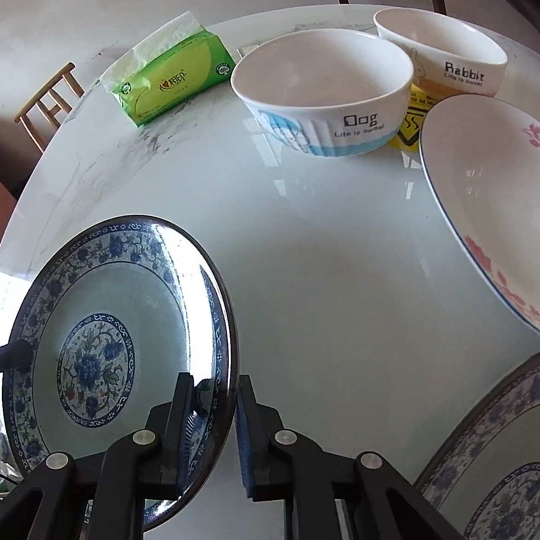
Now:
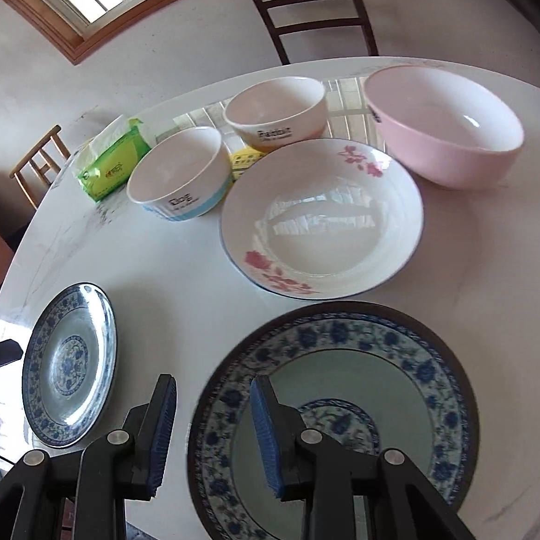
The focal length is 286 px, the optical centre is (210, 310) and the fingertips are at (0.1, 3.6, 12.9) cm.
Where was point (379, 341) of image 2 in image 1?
out of view
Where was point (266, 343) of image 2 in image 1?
[504, 398]
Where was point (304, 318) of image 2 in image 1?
out of view
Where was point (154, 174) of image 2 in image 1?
[274, 75]
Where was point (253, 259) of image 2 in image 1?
[472, 248]
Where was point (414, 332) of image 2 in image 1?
out of view
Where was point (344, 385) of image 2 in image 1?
out of view
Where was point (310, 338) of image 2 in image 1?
[539, 388]
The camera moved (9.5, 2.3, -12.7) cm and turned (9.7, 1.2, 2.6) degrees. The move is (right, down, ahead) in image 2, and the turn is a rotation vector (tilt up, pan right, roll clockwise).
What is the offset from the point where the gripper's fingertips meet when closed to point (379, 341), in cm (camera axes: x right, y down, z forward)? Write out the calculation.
In image 1: out of view, so can't triangulate
Estimated depth ≈ 16.1 cm
Right of the camera ≈ 10.9 cm
Down from the camera ≈ 2.0 cm
Offset = (right, down, depth) − fingertips = (10.9, 2.0, 16.1) − (0.1, 3.6, 12.9) = (10.8, -1.6, 3.2) cm
Between the fingers? no
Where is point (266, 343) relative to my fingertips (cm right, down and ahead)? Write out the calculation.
In image 1: (504, 398)
Lens distortion: too large to triangulate
Estimated depth ≈ 19.3 cm
Right of the camera = (x − centre x) × depth ÷ focal length = (266 − 210) × 19.3 ÷ 286 = 3.8 cm
Down from the camera = (y − centre y) × depth ÷ focal length = (343 − 310) × 19.3 ÷ 286 = 2.2 cm
Offset = (right, down, depth) − fingertips = (3.8, 2.2, 19.3) − (0.1, 3.6, 12.9) = (3.7, -1.4, 6.4) cm
Between the fingers? no
